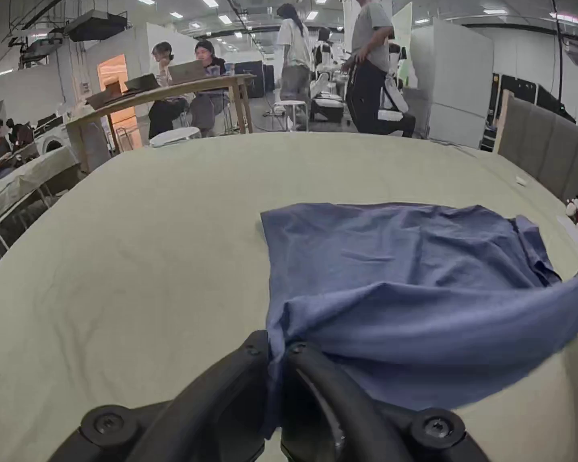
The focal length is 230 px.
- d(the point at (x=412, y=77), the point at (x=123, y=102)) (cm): 357
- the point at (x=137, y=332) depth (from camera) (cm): 21
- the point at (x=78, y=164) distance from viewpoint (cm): 121
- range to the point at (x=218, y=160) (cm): 63
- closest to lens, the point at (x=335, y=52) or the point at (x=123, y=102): point at (x=123, y=102)
